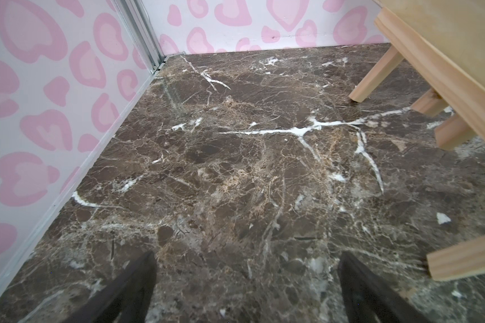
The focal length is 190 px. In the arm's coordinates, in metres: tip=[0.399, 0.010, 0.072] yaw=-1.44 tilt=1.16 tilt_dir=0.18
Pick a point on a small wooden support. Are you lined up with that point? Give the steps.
Small wooden support: at (466, 259)
Going straight down, the gripper lands at: (255, 281)
Gap right in the image ~ 0.146 m
Gap up in the image ~ 0.009 m
Image right, in the arm's axes = (cos(yaw), sin(yaw)) = (cos(-1.44), sin(-1.44)) = (0.130, -0.991)
Image up, in the arm's axes = (-sin(yaw), cos(yaw)) = (0.991, 0.130)
Move = gap right * image right + gap up * image up = 0.146 * (0.130, -0.991) + 0.009 * (0.991, 0.130) = (0.028, -0.144) m
New position = tip + move = (0.399, 0.010) + (0.028, -0.144) = (0.427, -0.134) m
Length of the move = sqrt(0.028**2 + (-0.144)**2) = 0.147 m
Lined up (within 0.02 m)? 0.147 >= 0.02, so no
